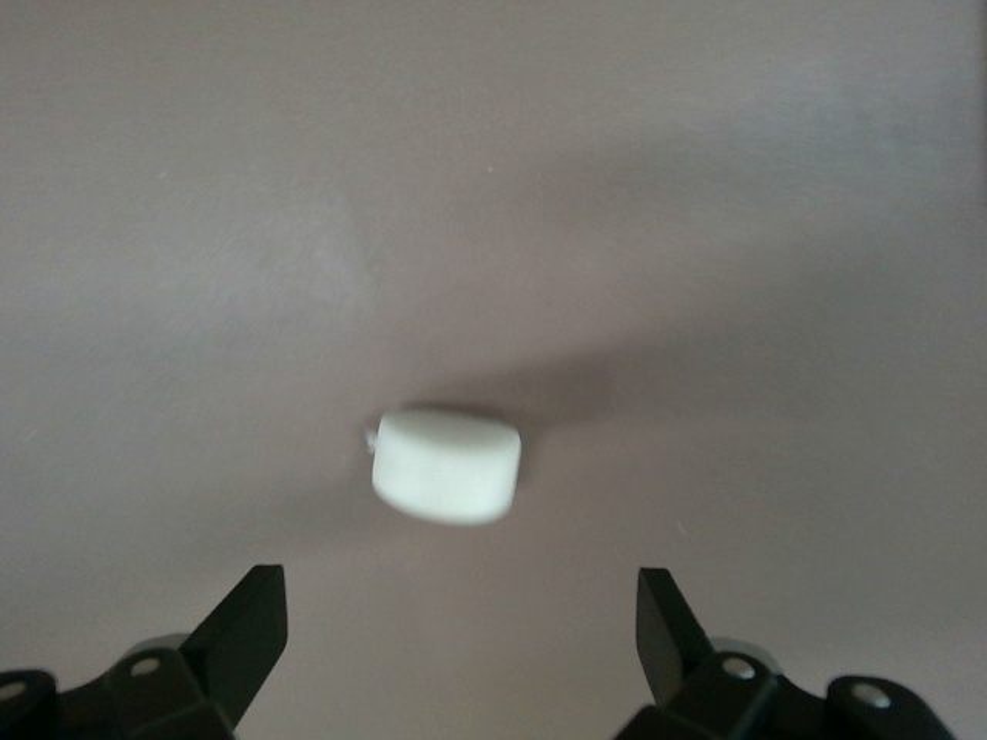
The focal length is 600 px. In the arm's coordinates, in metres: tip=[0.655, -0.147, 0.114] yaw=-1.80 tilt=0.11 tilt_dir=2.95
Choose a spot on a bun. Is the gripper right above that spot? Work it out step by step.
Bun: at (448, 463)
Going straight down, the gripper lands at: (472, 489)
Gap right in the image ≈ -0.010 m
Gap up in the image ≈ 0.011 m
Image right, in the arm's axes = (cos(yaw), sin(yaw)) = (cos(-1.80), sin(-1.80)) = (-0.227, -0.974)
Image up, in the arm's axes = (-sin(yaw), cos(yaw)) = (0.974, -0.227)
Move = gap right · image right + gap up · image up = -0.010 · (-0.227, -0.974) + 0.011 · (0.974, -0.227) = (0.013, 0.007) m
Target = tip + move = (0.655, -0.147) + (0.013, 0.007) = (0.668, -0.140) m
Distance to move = √(0.013² + 0.007²) = 0.015 m
Lined up (within 0.02 m)? 0.015 < 0.02, so yes
